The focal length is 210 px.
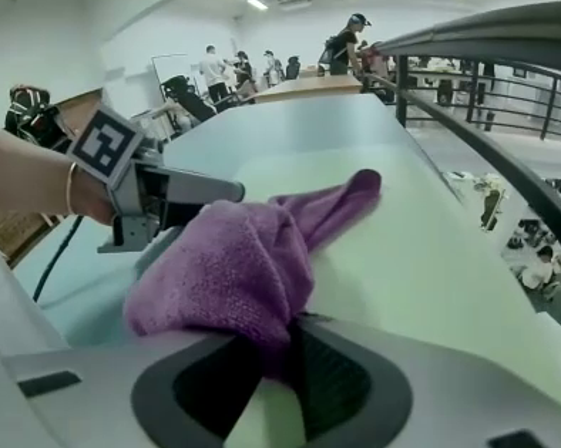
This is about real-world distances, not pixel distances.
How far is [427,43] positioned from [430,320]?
2.223 ft

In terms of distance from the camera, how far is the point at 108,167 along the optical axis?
176mm

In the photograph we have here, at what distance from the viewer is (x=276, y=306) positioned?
3.56 inches

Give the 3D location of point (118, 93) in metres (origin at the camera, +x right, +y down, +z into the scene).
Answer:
(-2.703, -2.151, 2.651)

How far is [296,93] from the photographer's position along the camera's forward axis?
1.366 meters

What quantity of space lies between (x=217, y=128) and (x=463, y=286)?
33.50 inches

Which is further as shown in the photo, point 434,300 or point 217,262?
point 434,300

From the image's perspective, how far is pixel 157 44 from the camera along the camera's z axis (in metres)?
3.049

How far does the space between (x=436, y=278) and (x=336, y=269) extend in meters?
0.095

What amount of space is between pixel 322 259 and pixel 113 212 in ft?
0.773

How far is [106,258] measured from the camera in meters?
0.277

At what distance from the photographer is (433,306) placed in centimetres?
15.6

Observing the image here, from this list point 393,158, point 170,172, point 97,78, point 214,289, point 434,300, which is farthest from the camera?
point 97,78

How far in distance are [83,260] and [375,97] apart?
1132 mm

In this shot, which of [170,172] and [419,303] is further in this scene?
[170,172]

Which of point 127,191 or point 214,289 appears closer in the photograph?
point 214,289

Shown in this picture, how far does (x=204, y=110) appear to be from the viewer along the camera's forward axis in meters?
1.579

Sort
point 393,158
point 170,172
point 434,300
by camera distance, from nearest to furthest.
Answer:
point 434,300 < point 170,172 < point 393,158

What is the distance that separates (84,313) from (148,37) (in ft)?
16.535

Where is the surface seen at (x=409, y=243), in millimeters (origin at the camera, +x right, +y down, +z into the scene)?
(138, 23, 213)

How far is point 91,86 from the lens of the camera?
217.3 cm

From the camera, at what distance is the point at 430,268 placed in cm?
18.4

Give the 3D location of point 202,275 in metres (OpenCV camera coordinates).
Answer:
(-0.033, 0.022, 0.088)
